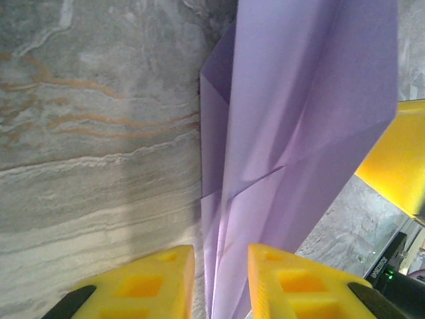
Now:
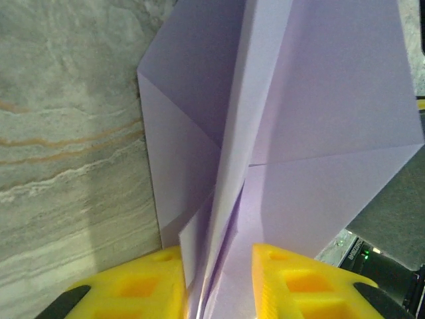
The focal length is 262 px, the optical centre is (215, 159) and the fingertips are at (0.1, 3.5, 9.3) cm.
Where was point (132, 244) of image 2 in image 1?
[181, 218]
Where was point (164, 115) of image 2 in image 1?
[216, 111]
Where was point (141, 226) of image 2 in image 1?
[189, 204]
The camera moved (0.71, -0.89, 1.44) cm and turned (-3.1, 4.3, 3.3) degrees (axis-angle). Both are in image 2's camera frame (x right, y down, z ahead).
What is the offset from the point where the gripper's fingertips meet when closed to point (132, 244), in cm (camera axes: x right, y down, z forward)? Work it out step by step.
Same point in image 1: (181, 218)
Lens distortion: small
With the camera's turn undone = (181, 218) rotated by (3.1, -4.3, -3.3) degrees = (164, 206)
Parallax in y = 206 − 244 = -38 px
Pixels from centre = 206 − 159 = 47 px
Depth = (focal length × move down − pixels from centre × move ahead) ÷ parallax = (262 × (-0.89) − 47 × 1.44) ÷ (-38) = (-233.18 − 67.68) ÷ (-38) = -300.86 ÷ (-38) = 7.9 cm
Right of the camera = (x − centre x) × depth ÷ focal length = (132 − 215) × 7.9 ÷ 262 = -2.5 cm
Down from the camera = (y − centre y) × depth ÷ focal length = (244 − 159) × 7.9 ÷ 262 = 2.6 cm
Offset = (right, down, depth) − fingertips = (-2.5, 2.6, 7.9) − (0.1, 3.5, 9.3) = (-2.6, -0.9, -1.4) cm
Is that point where the fingertips would close? maybe
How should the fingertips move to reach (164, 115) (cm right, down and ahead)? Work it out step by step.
Same point in image 1: (216, 111)
Lens distortion: small
With the camera's turn undone = (216, 111) rotated by (3.1, -4.3, -3.3) degrees = (193, 97)
Parallax in x = 193 − 164 = 29 px
Pixels from centre = 193 − 215 = -22 px
Depth = (focal length × move right − pixels from centre × move ahead) ÷ parallax = (262 × 0.71 − (-22) × 1.44) ÷ 29 = (186.02 − (-31.68)) ÷ 29 = 217.7 ÷ 29 = 7.5 cm
Right of the camera = (x − centre x) × depth ÷ focal length = (164 − 215) × 7.5 ÷ 262 = -1.5 cm
Down from the camera = (y − centre y) × depth ÷ focal length = (115 − 159) × 7.5 ÷ 262 = -1.3 cm
Offset = (right, down, depth) − fingertips = (-1.5, -1.3, 7.5) − (0.1, 3.5, 9.3) = (-1.6, -4.8, -1.8) cm
Is that point where the fingertips would close? no
